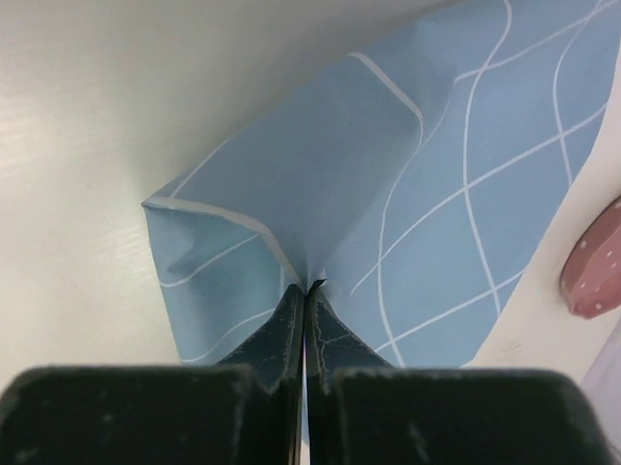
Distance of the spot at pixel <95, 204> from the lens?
Looks like 20 cm.
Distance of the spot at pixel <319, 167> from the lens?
Looks like 21 cm.
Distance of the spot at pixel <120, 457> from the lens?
Looks like 3 cm.
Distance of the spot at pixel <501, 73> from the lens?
Looks like 25 cm.
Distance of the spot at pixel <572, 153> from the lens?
Looks like 31 cm.
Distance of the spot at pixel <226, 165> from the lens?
Looks like 20 cm.
